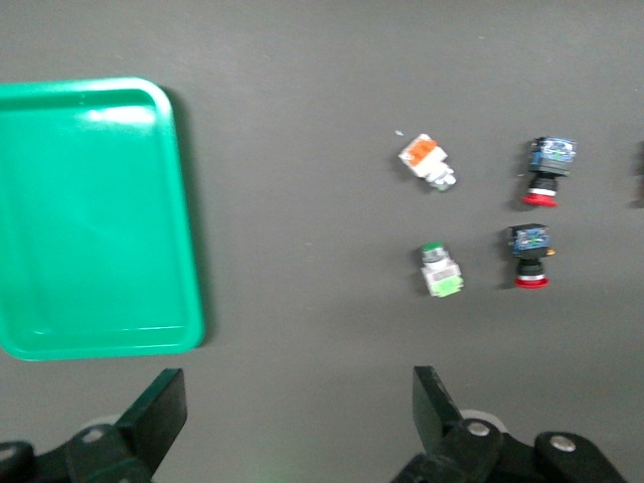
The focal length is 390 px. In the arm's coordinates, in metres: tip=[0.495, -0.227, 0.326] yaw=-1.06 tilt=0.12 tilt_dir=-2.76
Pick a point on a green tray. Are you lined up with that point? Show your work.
Green tray: at (99, 277)
Going straight down, the gripper lands at: (320, 242)
Offset right in the image ≈ -0.288 m
Offset up in the image ≈ -0.041 m
Image right, in the arm's axes = (cos(yaw), sin(yaw)) = (cos(-1.06), sin(-1.06)) = (0.489, -0.872)
Image up, in the arm's axes = (-sin(yaw), cos(yaw)) = (0.872, 0.489)
Move = offset right · image right + offset up · image up = -0.288 · (0.489, -0.872) + (-0.041) · (0.872, 0.489) = (-0.177, 0.231) m
New position = tip + move = (0.495, -0.227) + (-0.177, 0.231) = (0.318, 0.004) m
Length of the move = √((-0.177)² + 0.231²) = 0.291 m
Lined up (within 0.02 m)? 0.291 ≥ 0.02, so no
